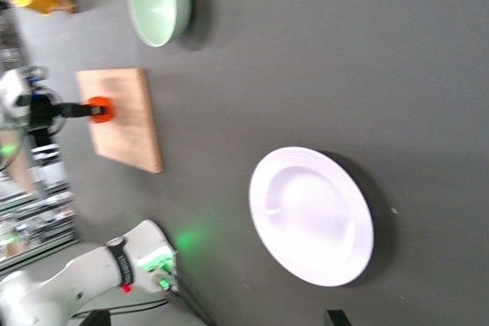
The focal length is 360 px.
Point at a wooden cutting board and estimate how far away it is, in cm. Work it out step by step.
Position in the image: (126, 140)
Endpoints: (110, 69), (127, 164)
Apparent size = √((127 - 110)² + (164 - 69)²) = 97 px
Physical size ≈ 24.0 cm
Distance from the camera = focal length · physical size / apparent size = 360 · 24.0 / 97 = 89.1 cm
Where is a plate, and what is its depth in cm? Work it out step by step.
Position in the image: (310, 211)
Endpoints: (258, 163), (364, 269)
Apparent size = √((364 - 258)² + (269 - 163)²) = 150 px
Physical size ≈ 21.7 cm
Distance from the camera = focal length · physical size / apparent size = 360 · 21.7 / 150 = 52.1 cm
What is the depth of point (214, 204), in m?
0.76
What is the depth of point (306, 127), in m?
0.52
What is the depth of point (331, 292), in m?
0.60
